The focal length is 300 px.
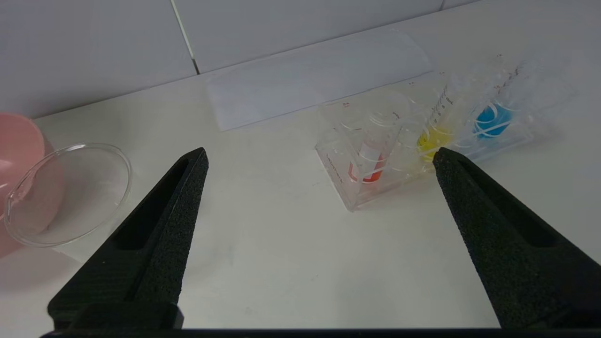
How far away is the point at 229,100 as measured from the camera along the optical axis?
14.96 inches

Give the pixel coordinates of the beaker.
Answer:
[65,195]

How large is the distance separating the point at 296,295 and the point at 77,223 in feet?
0.663

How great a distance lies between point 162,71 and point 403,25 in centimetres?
36.3

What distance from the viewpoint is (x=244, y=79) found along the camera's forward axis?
0.400 m

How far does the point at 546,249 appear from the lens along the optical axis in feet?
0.238

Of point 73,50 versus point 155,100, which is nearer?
point 73,50

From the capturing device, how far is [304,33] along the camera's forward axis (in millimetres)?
431

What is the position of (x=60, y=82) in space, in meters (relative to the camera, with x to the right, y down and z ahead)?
(-0.280, -0.100, 0.355)

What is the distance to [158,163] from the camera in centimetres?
34.1

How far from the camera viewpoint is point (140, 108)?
0.385 m

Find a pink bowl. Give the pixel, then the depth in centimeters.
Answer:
(17, 150), 30.7 centimeters

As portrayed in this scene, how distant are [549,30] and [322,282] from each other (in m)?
0.517

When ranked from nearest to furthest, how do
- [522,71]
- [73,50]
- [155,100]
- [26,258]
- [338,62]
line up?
[522,71] < [26,258] < [73,50] < [155,100] < [338,62]

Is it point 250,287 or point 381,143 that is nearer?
point 381,143

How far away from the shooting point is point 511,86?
0.890 ft

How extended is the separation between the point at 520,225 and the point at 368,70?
1.191 feet

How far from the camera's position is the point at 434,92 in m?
0.392

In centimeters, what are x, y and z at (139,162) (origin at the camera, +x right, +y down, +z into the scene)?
(-17.9, -0.5, 34.1)

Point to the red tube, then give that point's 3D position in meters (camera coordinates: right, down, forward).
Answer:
(370, 161), at (0.061, -0.004, 0.254)
